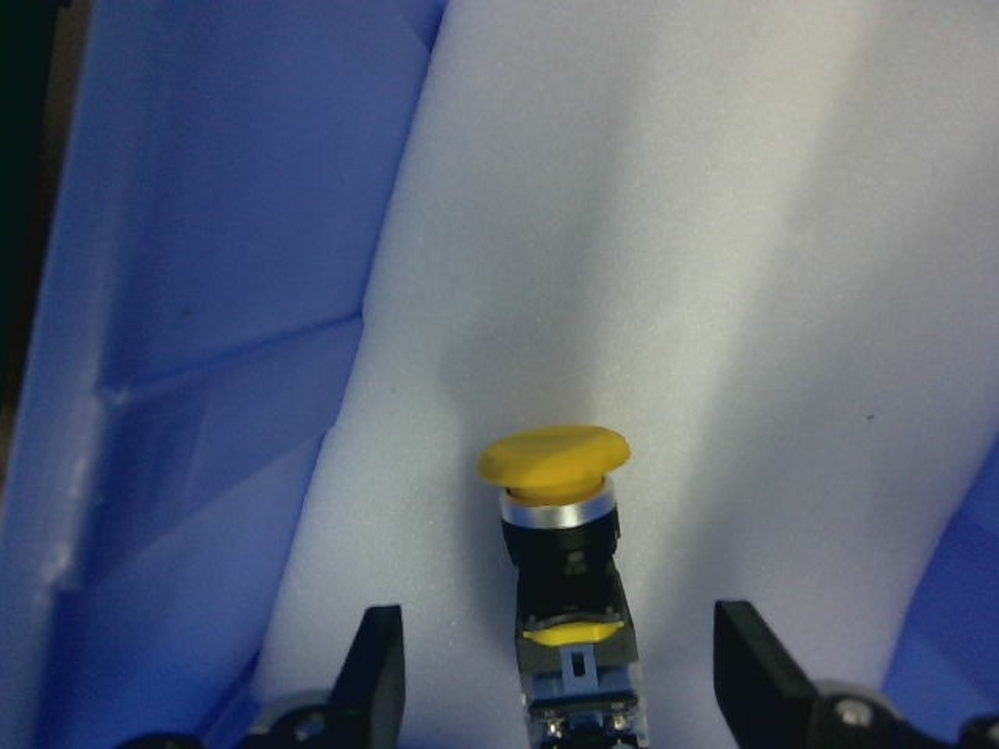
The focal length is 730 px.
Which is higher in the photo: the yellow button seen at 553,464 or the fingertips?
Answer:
The yellow button seen at 553,464.
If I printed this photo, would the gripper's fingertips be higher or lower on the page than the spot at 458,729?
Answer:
Higher.
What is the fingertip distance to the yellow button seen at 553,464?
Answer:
Approximately 3.9 centimeters.
